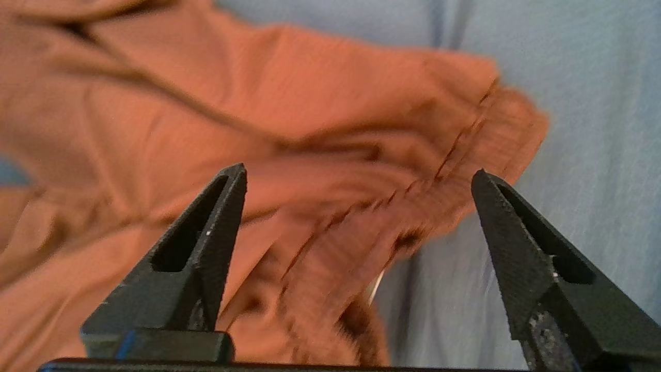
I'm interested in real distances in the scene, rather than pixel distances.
what is distance between the point at (529,110) and the point at (187,194)
Answer:
roughly 231 mm
the point at (488,326) further than 160 mm from cam
Answer yes or no.
Answer:
yes
How far are the point at (2,115) and the point at (247,81) from each other?
Answer:
About 225 mm apart.
Camera-to-point at (109,105) range?
Answer:
Its depth is about 254 mm.
Depth reading at the point at (143,158)?
Answer:
About 247 mm.
